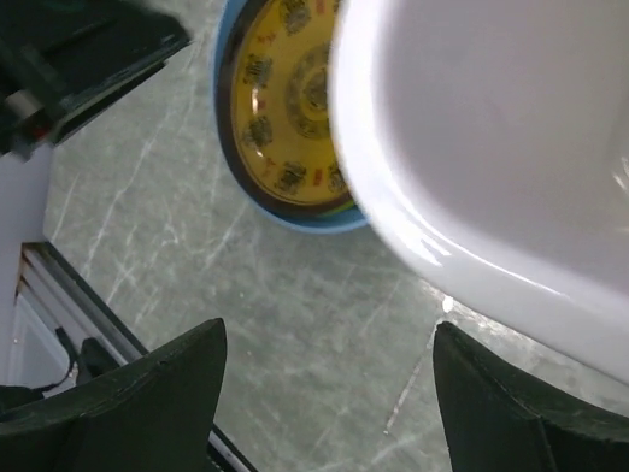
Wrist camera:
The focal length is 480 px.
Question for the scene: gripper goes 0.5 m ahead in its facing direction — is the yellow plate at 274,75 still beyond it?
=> No
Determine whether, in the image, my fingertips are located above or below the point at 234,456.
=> Above
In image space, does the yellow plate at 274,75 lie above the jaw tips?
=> Yes
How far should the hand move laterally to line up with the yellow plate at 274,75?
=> Left: 0.041 m
